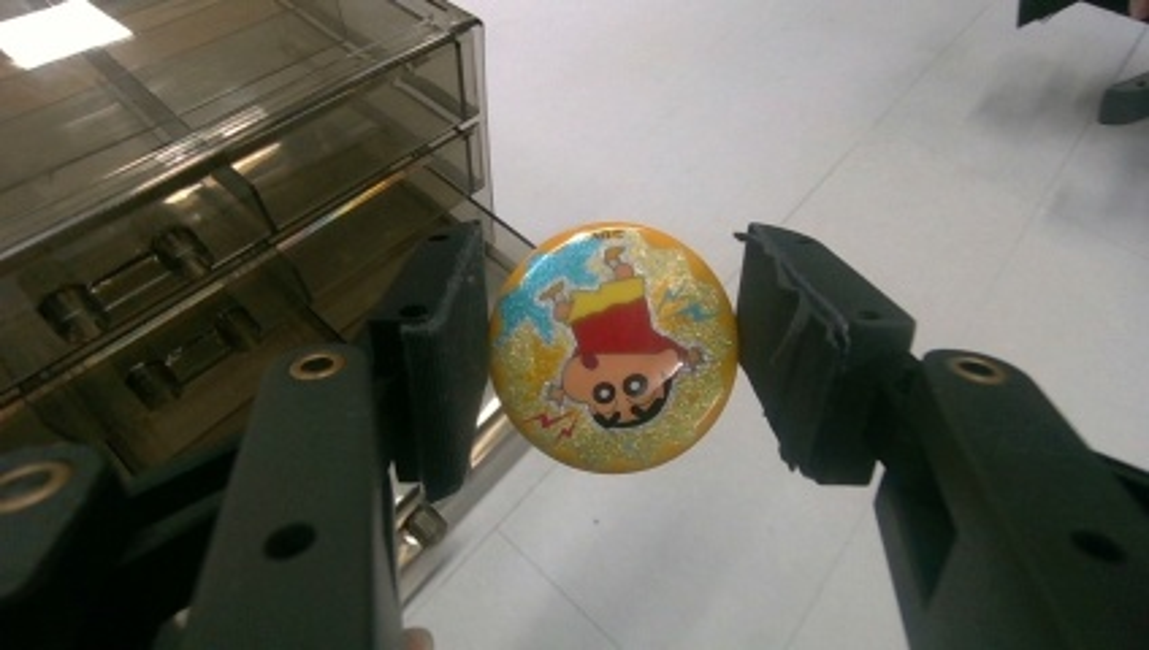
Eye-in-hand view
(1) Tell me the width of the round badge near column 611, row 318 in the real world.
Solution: 40 mm
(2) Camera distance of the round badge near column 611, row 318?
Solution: 94 mm
